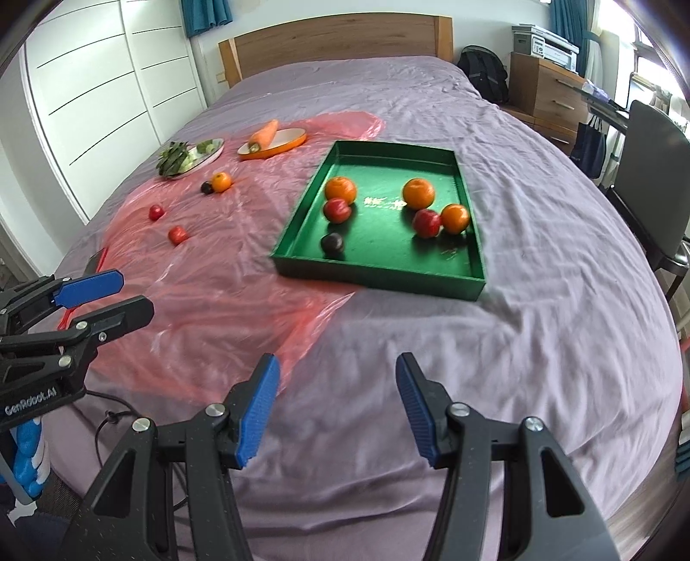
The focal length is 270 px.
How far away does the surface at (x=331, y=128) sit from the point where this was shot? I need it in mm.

Around 538 mm.

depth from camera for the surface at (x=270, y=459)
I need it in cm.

Maybe 18.1 cm.

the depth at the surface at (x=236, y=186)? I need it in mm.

432 mm, roughly.

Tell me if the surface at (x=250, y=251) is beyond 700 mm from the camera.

no

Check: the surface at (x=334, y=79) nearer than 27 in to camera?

no

